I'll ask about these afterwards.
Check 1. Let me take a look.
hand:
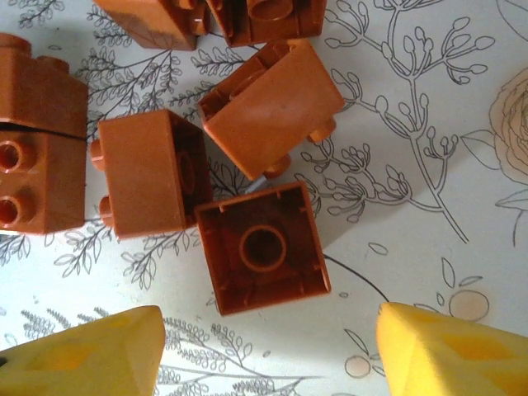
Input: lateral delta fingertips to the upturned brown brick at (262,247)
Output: left: 2 millimeters
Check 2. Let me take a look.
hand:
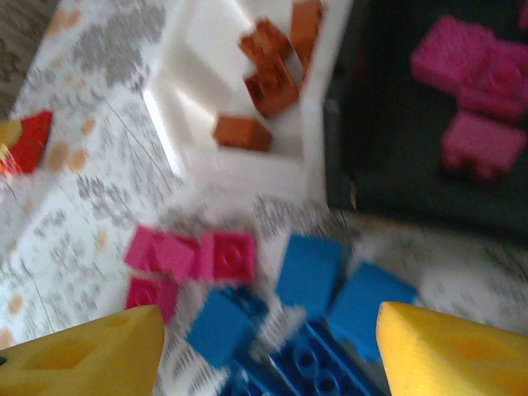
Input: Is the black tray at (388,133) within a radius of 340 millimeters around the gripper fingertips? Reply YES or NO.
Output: YES
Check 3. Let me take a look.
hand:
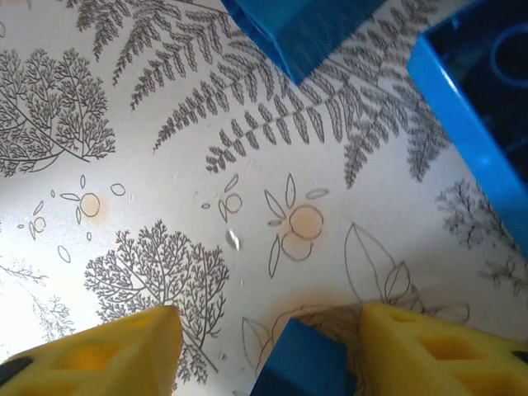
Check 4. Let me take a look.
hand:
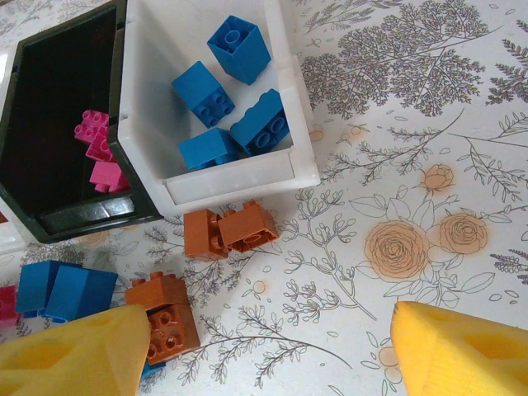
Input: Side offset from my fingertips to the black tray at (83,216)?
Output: left: 146 millimeters
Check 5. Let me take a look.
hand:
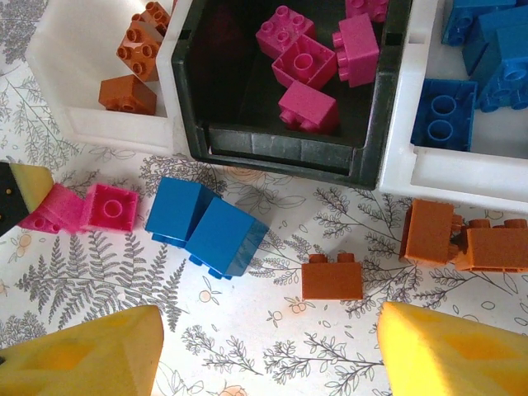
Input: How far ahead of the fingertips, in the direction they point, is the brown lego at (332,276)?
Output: 68 millimeters
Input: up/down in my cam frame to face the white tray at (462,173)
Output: up
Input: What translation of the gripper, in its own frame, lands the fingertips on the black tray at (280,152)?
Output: right: 8 millimeters, up: 15 millimeters, forward: 116 millimeters
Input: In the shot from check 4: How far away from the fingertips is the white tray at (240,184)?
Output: 136 millimeters
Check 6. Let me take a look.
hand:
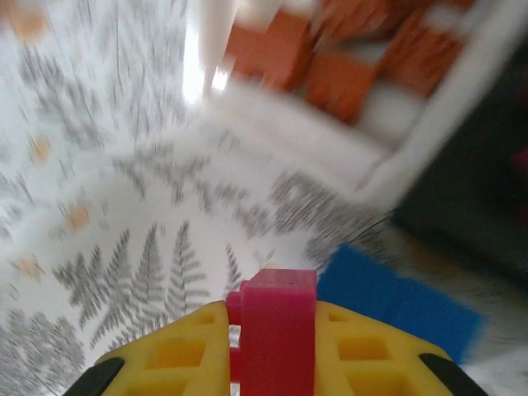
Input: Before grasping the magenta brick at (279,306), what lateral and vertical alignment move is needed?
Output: right: 2 millimeters, up: 14 millimeters
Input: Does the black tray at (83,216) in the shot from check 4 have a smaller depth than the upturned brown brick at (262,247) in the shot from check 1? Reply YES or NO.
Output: NO
